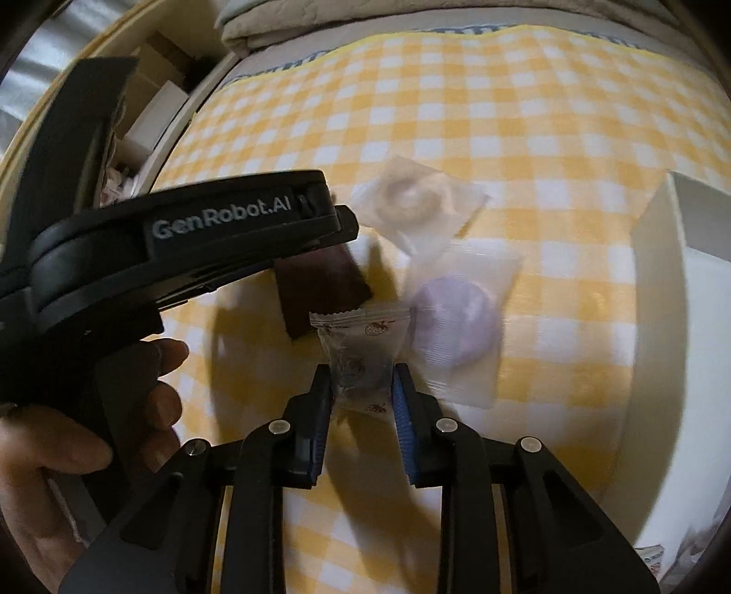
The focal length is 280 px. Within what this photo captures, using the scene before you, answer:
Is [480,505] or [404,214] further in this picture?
[404,214]

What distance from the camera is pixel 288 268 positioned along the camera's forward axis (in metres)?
0.161

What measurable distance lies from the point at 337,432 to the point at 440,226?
0.113m

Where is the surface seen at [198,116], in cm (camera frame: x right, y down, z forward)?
(-23.6, -26.9, 29.4)

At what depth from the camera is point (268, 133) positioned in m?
0.216

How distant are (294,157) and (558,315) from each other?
0.201 meters

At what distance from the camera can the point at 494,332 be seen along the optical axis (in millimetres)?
109

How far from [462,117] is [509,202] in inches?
2.85

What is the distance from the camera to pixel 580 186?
4.07 inches

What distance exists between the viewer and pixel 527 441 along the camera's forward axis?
65mm

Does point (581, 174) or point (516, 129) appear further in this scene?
point (516, 129)

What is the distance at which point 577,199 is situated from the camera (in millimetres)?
103

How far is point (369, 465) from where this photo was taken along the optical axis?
11.7cm

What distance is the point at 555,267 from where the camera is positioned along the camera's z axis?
10.4cm

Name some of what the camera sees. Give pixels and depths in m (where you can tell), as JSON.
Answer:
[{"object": "brown packet", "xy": [320, 288], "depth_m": 0.149}, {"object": "small clear packet", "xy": [361, 338]}, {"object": "white box", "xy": [663, 283]}]

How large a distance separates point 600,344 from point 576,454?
4.8 cm

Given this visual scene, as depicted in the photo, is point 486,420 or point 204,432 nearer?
point 486,420

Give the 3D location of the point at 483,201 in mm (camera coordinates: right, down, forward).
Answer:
(61, -50, 126)
